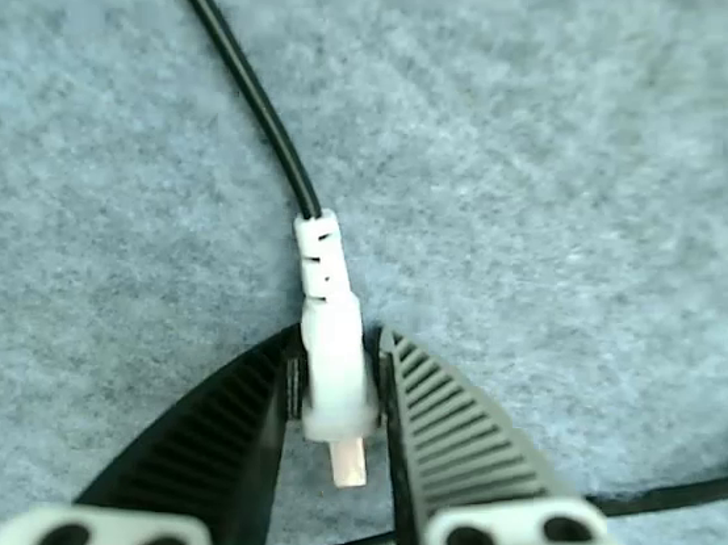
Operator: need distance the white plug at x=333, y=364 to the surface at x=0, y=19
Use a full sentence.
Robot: The white plug at x=333, y=364 and the surface at x=0, y=19 are 8.5cm apart.
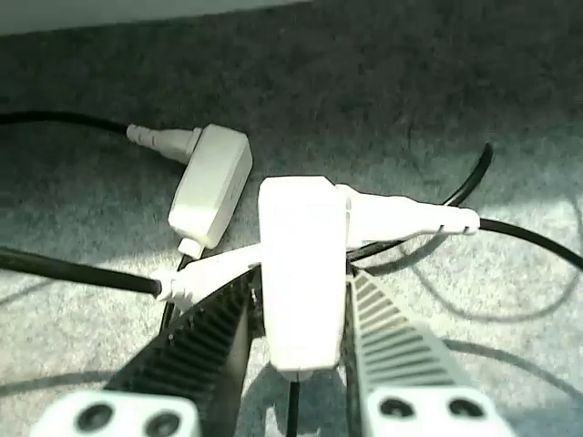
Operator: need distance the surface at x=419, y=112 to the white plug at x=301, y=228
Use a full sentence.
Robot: The surface at x=419, y=112 and the white plug at x=301, y=228 are 15.2cm apart.
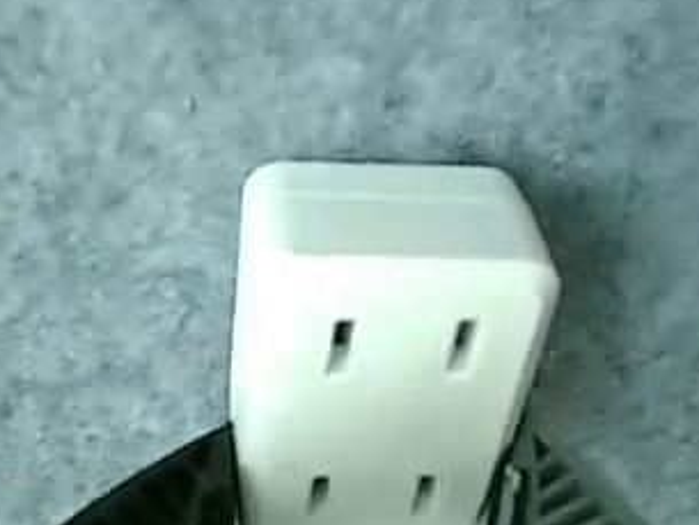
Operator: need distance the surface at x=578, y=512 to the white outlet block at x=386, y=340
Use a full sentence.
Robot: The surface at x=578, y=512 and the white outlet block at x=386, y=340 are 2.8cm apart.
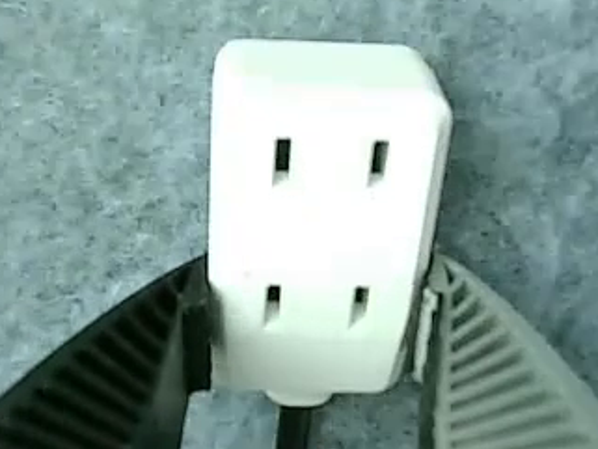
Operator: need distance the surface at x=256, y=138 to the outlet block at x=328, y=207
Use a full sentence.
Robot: The surface at x=256, y=138 and the outlet block at x=328, y=207 are 1.4cm apart.
